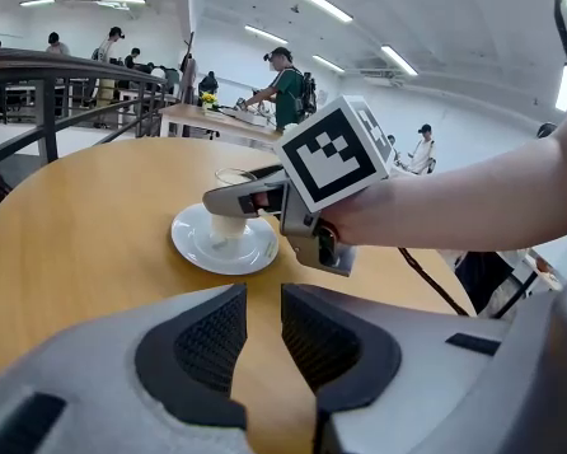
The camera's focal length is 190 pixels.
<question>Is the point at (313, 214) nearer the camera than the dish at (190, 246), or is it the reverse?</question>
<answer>The point at (313, 214) is nearer the lens.</answer>
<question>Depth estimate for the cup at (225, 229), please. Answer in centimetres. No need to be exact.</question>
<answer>The camera is 24 cm from the cup at (225, 229).</answer>
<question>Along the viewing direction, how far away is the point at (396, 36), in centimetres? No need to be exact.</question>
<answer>Its depth is about 272 cm.</answer>
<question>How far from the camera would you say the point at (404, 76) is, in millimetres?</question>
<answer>The depth is 3836 mm.</answer>
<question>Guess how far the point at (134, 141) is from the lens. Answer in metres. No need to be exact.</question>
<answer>Roughly 0.44 m from the viewpoint.</answer>
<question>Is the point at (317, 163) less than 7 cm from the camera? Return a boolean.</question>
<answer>false</answer>
